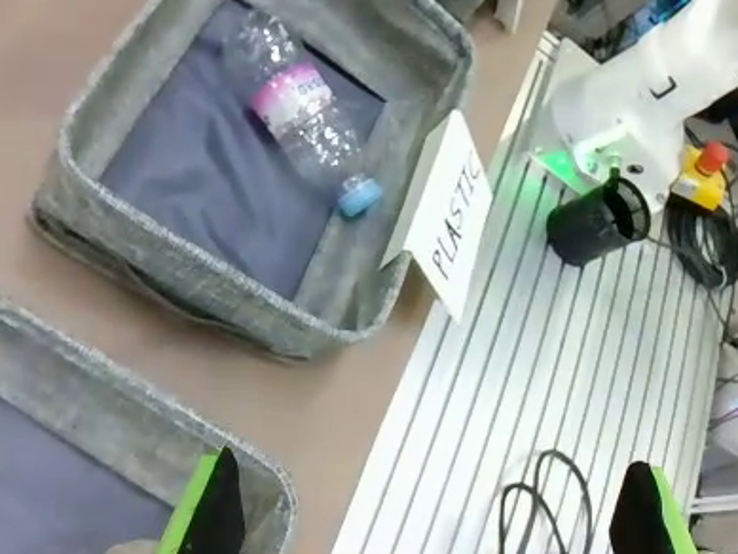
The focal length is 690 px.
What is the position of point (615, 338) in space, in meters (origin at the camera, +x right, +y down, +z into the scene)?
(0.312, 0.076, 0.830)

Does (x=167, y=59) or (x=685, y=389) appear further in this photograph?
(x=685, y=389)

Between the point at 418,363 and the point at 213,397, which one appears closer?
the point at 213,397

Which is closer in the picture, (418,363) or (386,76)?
(386,76)

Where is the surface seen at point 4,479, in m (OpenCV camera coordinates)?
(-0.223, 0.120, 0.366)

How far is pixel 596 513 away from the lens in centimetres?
73.9

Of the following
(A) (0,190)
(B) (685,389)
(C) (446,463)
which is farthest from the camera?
(B) (685,389)

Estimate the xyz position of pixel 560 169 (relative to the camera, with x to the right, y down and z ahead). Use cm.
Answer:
(24.3, -13.8, 84.9)

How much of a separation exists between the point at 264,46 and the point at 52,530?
1.191ft

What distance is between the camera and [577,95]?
83.2 centimetres

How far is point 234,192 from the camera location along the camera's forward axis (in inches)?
19.19

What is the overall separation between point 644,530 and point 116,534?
0.357m

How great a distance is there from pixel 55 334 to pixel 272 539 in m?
0.163

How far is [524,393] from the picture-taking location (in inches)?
29.09

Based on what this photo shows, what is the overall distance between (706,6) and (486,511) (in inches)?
23.90

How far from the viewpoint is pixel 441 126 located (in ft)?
1.636

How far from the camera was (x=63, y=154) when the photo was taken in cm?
33.0

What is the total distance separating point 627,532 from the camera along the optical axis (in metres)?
0.126

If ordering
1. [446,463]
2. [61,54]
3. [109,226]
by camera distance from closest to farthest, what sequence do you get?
[109,226], [61,54], [446,463]

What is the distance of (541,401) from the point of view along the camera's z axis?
0.748 meters

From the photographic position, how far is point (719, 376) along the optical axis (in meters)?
0.932

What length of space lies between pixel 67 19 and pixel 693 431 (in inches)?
34.61

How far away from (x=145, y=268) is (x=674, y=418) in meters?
0.728
